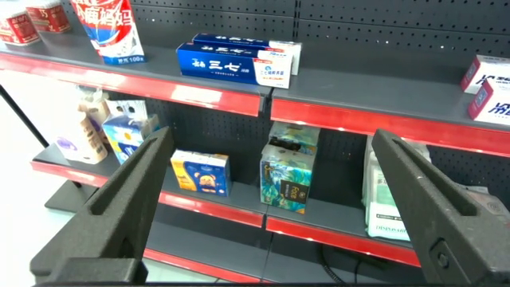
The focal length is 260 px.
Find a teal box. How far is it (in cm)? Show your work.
Location: (285, 164)
Endpoints: (261, 172), (309, 185)
Apparent size = √((309 − 261)² + (185 − 172)²) = 50 px
Real size ≈ 12.8 cm
Depth = focal length × real size / apparent size = 260 × 12.8 / 50 = 66.6 cm
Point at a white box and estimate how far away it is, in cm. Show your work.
Location: (489, 107)
Endpoints: (488, 122), (493, 79)
Apparent size = √((493 − 488)² + (122 − 79)²) = 43 px
Real size ≈ 6.9 cm
Depth = focal length × real size / apparent size = 260 × 6.9 / 43 = 41.7 cm
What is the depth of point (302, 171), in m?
0.643
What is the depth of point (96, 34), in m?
0.538
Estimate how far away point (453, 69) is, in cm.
57.4
